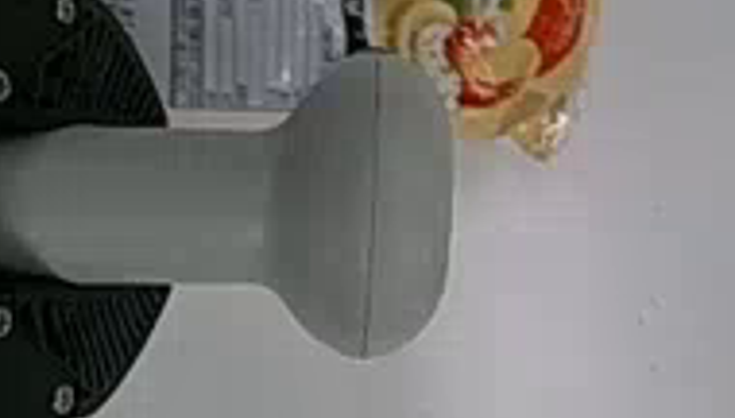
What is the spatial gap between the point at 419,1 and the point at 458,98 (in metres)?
0.038

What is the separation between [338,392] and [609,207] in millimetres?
163

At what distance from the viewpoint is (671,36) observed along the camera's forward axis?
412 millimetres

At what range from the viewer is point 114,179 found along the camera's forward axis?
0.495 ft

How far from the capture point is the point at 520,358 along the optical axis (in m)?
0.402

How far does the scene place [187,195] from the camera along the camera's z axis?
0.491ft

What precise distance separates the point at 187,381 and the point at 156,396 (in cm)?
1.3

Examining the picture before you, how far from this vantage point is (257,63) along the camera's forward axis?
0.828 ft

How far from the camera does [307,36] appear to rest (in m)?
0.259

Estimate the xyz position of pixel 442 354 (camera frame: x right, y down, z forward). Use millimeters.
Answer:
(35, 66, 382)

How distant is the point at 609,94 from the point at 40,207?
30.9cm

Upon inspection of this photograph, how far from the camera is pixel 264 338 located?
1.125 feet

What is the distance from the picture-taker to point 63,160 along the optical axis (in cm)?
15.3

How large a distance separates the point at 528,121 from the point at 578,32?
0.138ft

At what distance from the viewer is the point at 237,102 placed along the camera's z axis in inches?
9.98

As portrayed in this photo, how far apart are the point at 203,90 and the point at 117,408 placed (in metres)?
0.138

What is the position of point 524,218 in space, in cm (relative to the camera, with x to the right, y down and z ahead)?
(7.4, 0.4, 39.1)

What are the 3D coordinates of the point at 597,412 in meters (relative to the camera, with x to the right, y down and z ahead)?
(0.120, 0.106, 0.431)
